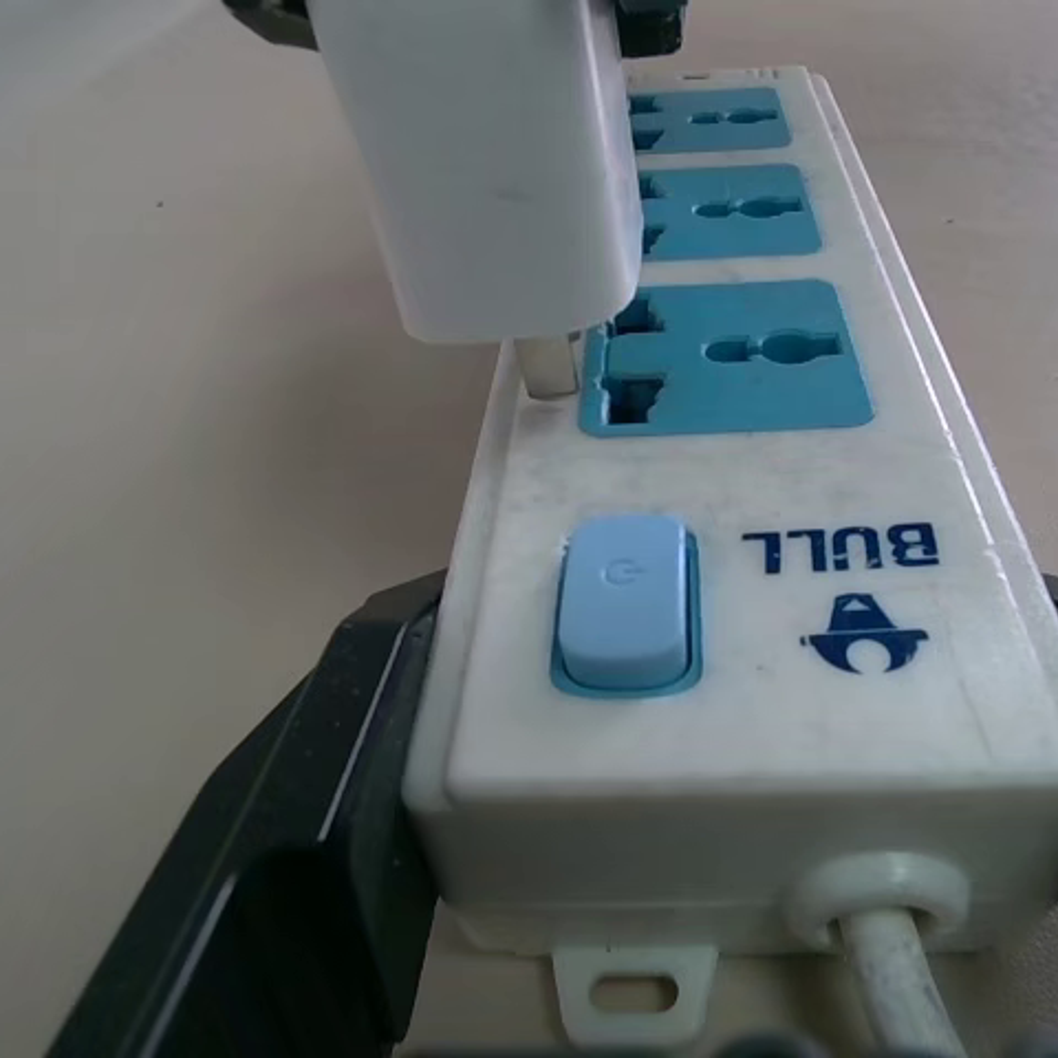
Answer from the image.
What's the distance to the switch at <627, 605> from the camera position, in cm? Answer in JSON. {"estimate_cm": 7.5}
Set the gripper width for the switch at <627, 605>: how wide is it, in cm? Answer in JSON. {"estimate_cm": 1.1}
